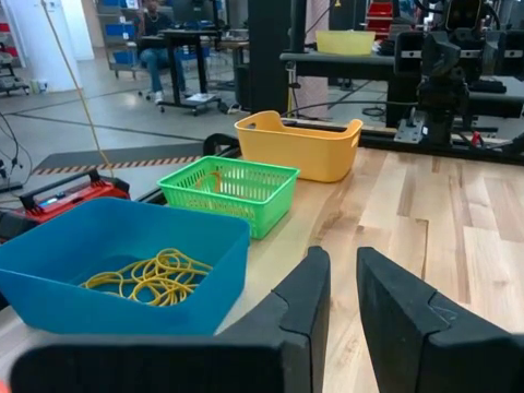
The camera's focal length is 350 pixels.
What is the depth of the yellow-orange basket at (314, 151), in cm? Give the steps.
Physical span ≈ 19.1 cm
Edge pixels: (239, 141), (355, 152)
Span in pixels = √((355 − 239)² + (152 − 141)²) = 117 px
Depth = focal length × physical span ÷ span in pixels = 350 × 19.1 ÷ 117 = 57.1 cm
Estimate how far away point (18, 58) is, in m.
4.95
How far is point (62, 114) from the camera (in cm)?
421.3
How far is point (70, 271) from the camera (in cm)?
34.7
